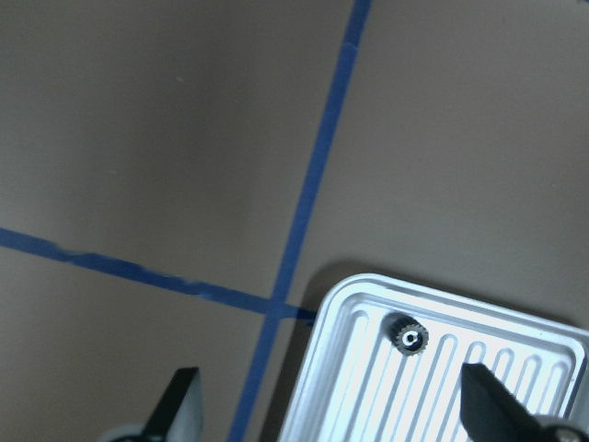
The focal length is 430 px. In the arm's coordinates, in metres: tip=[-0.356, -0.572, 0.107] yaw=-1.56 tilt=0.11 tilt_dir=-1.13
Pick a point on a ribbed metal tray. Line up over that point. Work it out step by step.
Ribbed metal tray: pixel (515, 368)
Where the gripper would land: (301, 310)
Error right in the picture ≈ 0.137 m
Error up in the picture ≈ -0.042 m
Picture right, in the arm's axes = (cos(yaw), sin(yaw)) = (cos(-1.56), sin(-1.56)) = (0.011, -1.000)
Picture up, in the arm's axes = (-sin(yaw), cos(yaw)) = (1.000, 0.011)
Move = error right · picture right + error up · picture up = 0.137 · (0.011, -1.000) + (-0.042) · (1.000, 0.011) = (-0.040, -0.137) m
Goal = tip + move = (-0.356, -0.572) + (-0.040, -0.137) = (-0.396, -0.709) m
Length of the move = √((-0.040)² + (-0.137)²) = 0.143 m
Already lined up (within 0.02 m)? 0.143 ≥ 0.02, so no
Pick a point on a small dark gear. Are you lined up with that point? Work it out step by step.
Small dark gear: pixel (409, 337)
Where the gripper would land: (301, 310)
Error right in the picture ≈ 0.065 m
Error up in the picture ≈ -0.018 m
Picture right, in the arm's axes = (cos(yaw), sin(yaw)) = (cos(-1.56), sin(-1.56)) = (0.011, -1.000)
Picture up, in the arm's axes = (-sin(yaw), cos(yaw)) = (1.000, 0.011)
Move = error right · picture right + error up · picture up = 0.065 · (0.011, -1.000) + (-0.018) · (1.000, 0.011) = (-0.017, -0.065) m
Goal = tip + move = (-0.356, -0.572) + (-0.017, -0.065) = (-0.373, -0.637) m
Length of the move = √((-0.017)² + (-0.065)²) = 0.067 m
Lined up (within 0.02 m)? 0.067 ≥ 0.02, so no
